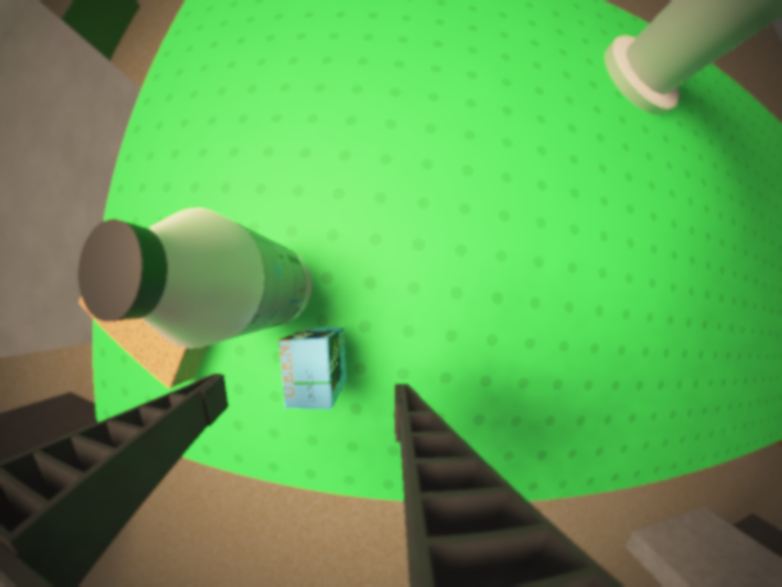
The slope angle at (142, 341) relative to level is 0°.
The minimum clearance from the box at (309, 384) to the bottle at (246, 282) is 1.0 centimetres.
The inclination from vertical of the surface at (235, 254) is 27°.
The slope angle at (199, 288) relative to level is 63°.
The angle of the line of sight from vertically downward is 1°.
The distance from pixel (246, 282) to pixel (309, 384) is 6.9 centimetres.
